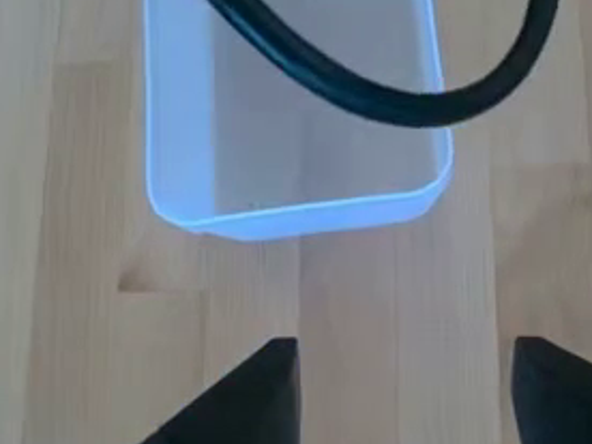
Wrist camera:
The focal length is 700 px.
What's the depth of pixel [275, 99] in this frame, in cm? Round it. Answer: ~37 centimetres
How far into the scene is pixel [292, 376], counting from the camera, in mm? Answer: ~95 millimetres
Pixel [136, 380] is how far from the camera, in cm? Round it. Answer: ~35 centimetres
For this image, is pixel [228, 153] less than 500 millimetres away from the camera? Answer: Yep
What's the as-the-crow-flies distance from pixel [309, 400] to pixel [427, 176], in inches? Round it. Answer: ~5 inches
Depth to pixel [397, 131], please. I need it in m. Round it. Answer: ~0.35 metres
